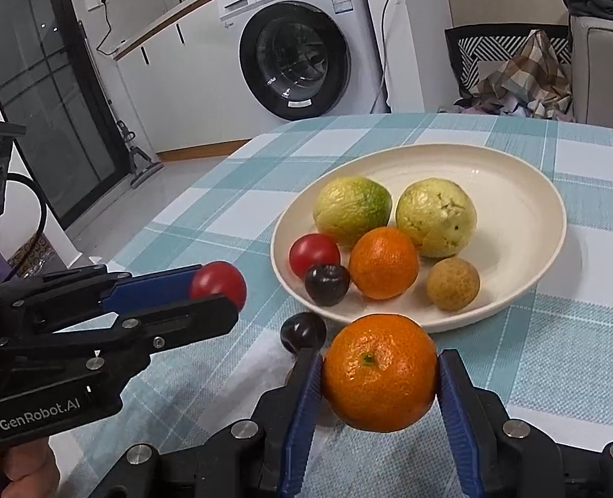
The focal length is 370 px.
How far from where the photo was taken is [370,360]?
10.3cm

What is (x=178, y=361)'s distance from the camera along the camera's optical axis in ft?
0.759

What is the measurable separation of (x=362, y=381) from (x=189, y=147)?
2.244 m

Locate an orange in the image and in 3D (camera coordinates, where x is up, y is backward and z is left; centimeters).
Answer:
(381,372), at (-3.6, -10.1, -2.1)

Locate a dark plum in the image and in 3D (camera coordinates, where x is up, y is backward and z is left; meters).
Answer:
(328, 285), at (-0.020, -0.202, -0.012)

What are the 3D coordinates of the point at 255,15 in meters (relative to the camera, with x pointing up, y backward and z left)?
(0.857, -1.138, 0.231)

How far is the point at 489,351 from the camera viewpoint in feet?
0.525

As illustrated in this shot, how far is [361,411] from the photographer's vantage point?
10.1cm

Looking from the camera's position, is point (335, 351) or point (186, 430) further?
point (186, 430)

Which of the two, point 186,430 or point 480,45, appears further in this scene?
point 480,45

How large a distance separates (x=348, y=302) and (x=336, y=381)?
110 mm

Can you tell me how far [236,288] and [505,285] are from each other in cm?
14.4

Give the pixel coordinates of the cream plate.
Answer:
[534,212]

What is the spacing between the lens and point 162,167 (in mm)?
2348

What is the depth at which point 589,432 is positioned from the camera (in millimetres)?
106

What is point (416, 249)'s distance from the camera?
0.203m

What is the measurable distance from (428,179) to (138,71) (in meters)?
2.301

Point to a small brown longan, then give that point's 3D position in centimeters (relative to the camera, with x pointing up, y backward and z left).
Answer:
[454,285], at (-1.8, -16.9, -7.3)

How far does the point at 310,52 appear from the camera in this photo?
146.6cm

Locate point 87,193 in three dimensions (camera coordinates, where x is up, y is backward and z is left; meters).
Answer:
(0.378, -2.065, 1.466)

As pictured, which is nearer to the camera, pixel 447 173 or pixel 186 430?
pixel 186 430
